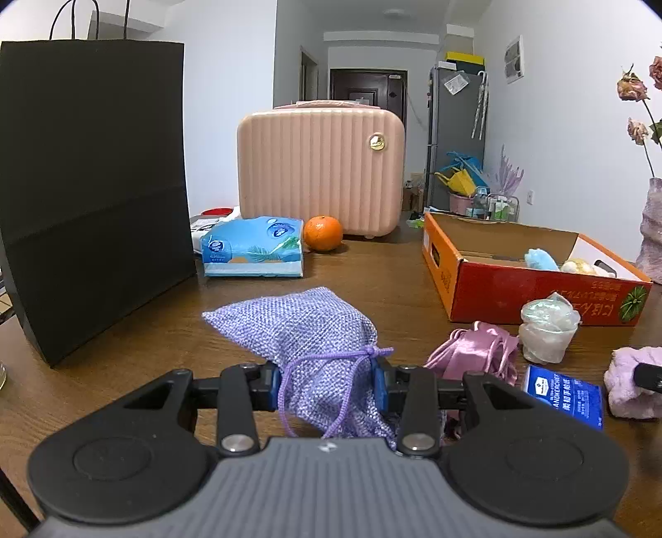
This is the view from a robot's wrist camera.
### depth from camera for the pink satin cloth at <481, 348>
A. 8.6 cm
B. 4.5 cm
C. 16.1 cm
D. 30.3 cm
C. 16.1 cm

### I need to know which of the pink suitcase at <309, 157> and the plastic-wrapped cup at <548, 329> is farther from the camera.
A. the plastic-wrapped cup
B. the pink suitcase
B. the pink suitcase

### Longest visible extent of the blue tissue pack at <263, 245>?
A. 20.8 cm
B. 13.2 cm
B. 13.2 cm

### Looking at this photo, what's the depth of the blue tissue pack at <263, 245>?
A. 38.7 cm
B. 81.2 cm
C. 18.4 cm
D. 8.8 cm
A. 38.7 cm

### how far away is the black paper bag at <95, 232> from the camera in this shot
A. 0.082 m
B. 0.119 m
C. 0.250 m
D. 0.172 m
C. 0.250 m

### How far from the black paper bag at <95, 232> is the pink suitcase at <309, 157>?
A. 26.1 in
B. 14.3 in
B. 14.3 in

